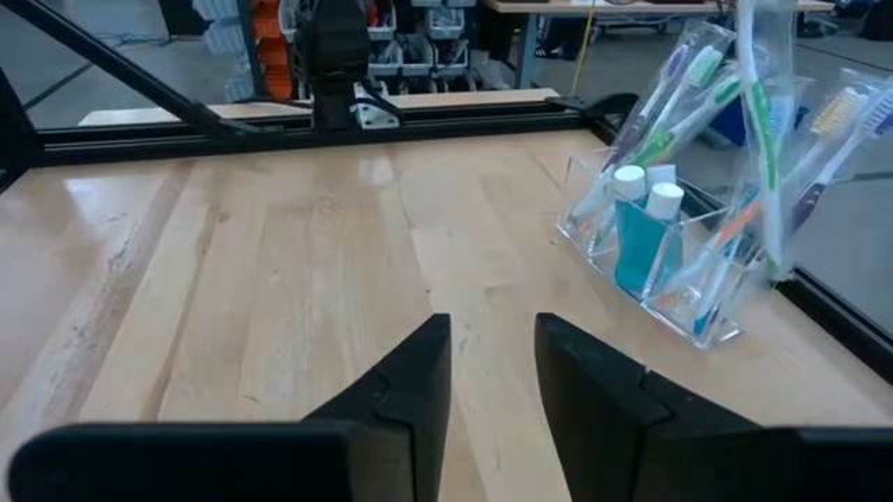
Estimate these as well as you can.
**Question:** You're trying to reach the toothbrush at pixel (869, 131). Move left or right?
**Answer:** right

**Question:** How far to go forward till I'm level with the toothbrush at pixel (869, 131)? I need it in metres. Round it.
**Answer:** 0.18

